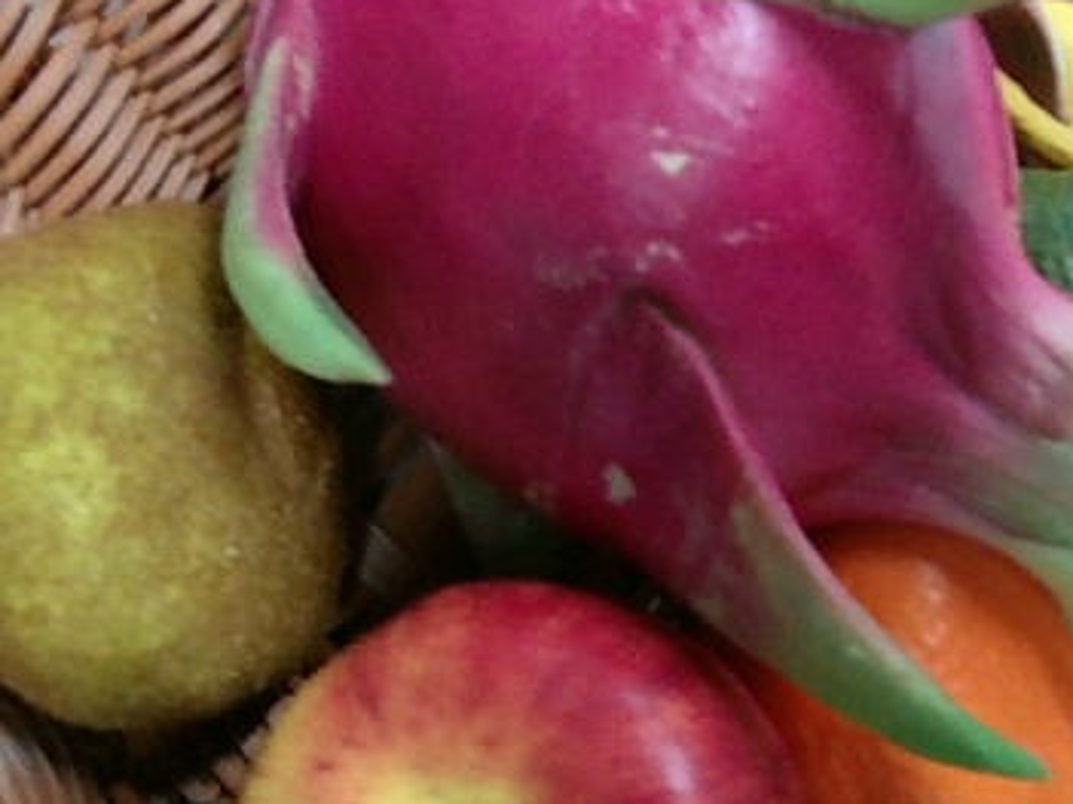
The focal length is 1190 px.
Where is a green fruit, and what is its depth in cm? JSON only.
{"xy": [132, 466], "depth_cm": 13.7}
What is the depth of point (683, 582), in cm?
14.5
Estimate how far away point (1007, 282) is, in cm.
14.1
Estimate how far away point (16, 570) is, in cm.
13.6
